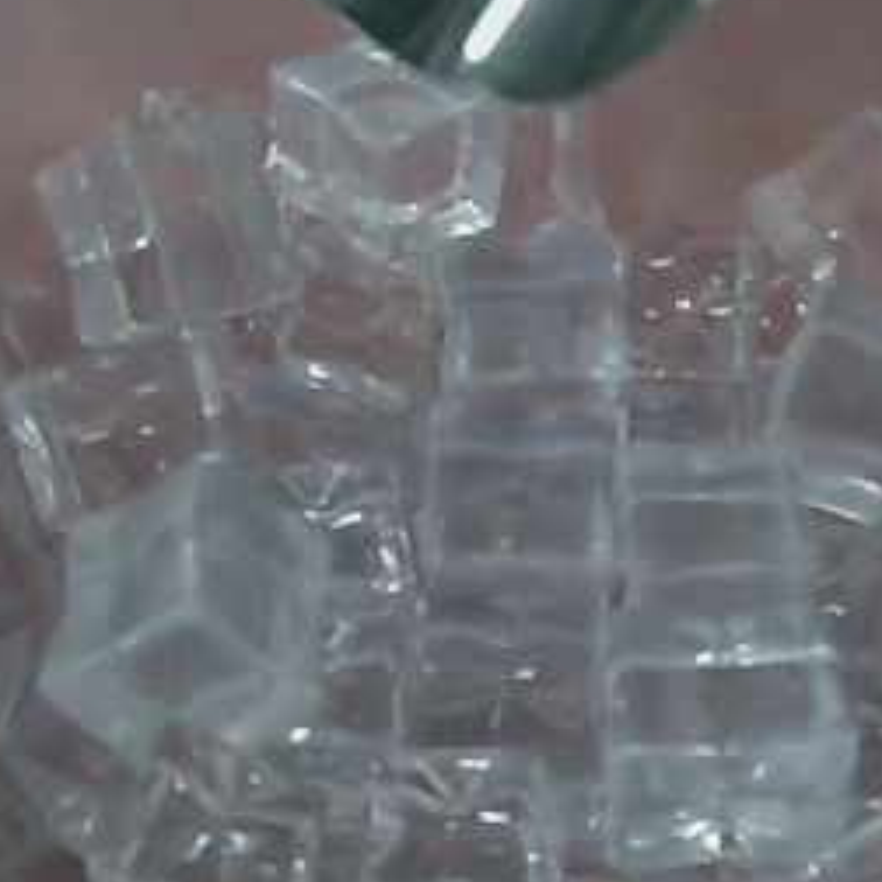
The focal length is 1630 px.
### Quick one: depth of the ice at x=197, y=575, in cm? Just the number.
16.2

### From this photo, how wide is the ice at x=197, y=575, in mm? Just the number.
26

